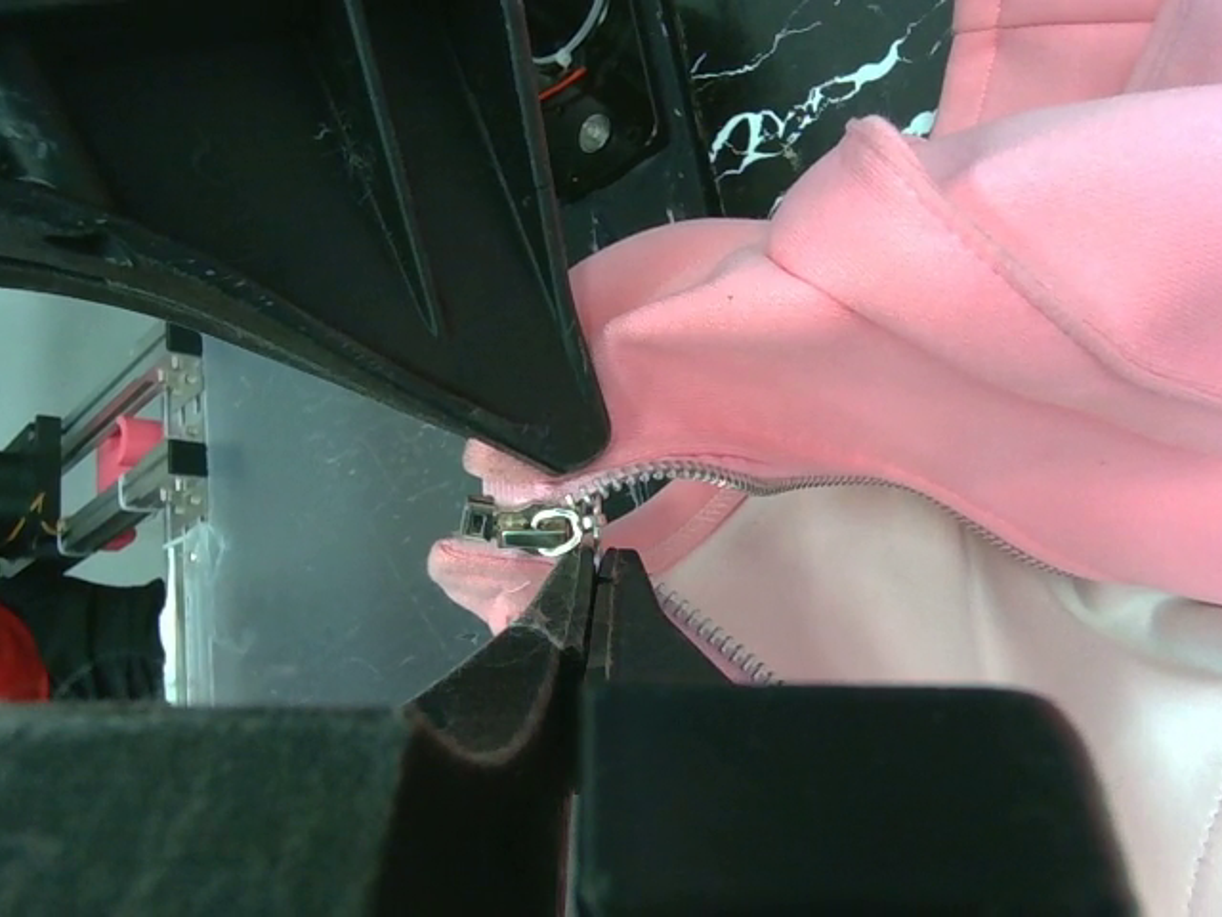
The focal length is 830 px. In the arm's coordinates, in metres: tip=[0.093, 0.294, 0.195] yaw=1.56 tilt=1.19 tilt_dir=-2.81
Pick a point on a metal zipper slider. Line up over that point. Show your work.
Metal zipper slider: pixel (548, 530)
Spot straight below the gripper: (900, 587)
Gap right in the picture ≈ -0.003 m
Gap up in the picture ≈ 0.006 m
Picture right, in the arm's axes = (cos(yaw), sin(yaw)) = (cos(1.56), sin(1.56)) = (0.011, 1.000)
Picture up, in the arm's axes = (-sin(yaw), cos(yaw)) = (-1.000, 0.011)
Move = gap right × picture right + gap up × picture up = -0.003 × (0.011, 1.000) + 0.006 × (-1.000, 0.011) = (-0.006, -0.003) m
New position = tip + move = (0.093, 0.294) + (-0.006, -0.003) = (0.087, 0.291) m
Length of the move = √((-0.006)² + (-0.003)²) = 0.007 m
Lined up already (within 0.02 m)? 0.007 < 0.02, so yes
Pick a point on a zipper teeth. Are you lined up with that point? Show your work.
Zipper teeth: pixel (598, 488)
Spot straight below the gripper: (900, 587)
Gap right in the picture ≈ 0.004 m
Gap up in the picture ≈ 0.013 m
Picture right, in the arm's axes = (cos(yaw), sin(yaw)) = (cos(1.56), sin(1.56)) = (0.011, 1.000)
Picture up, in the arm's axes = (-sin(yaw), cos(yaw)) = (-1.000, 0.011)
Move = gap right × picture right + gap up × picture up = 0.004 × (0.011, 1.000) + 0.013 × (-1.000, 0.011) = (-0.013, 0.004) m
New position = tip + move = (0.093, 0.294) + (-0.013, 0.004) = (0.080, 0.298) m
Length of the move = √((-0.013)² + 0.004²) = 0.014 m
Lined up (within 0.02 m)? 0.014 < 0.02, so yes
